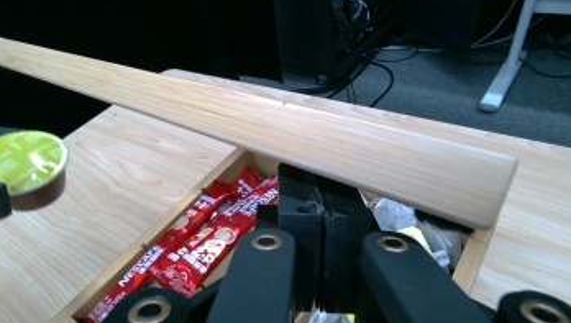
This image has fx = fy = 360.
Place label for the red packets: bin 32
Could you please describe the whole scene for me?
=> A black gripper is reaching over an open compartment in a pale wooden surface, with a long wooden panel raised above it. Red packets and some crumpled wrapping lie inside the compartment, and a small cup with a yellow-green top is at the left. Dark equipment, cables and a grey floor are visible in the background.
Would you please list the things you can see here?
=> There are red packets, a cup with a yellow-green top, a pale wooden panel, an open wooden compartment, crumpled wrapping, a black gripper and some cables.
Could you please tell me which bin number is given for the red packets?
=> Bin 32.
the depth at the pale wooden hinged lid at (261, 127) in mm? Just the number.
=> 89
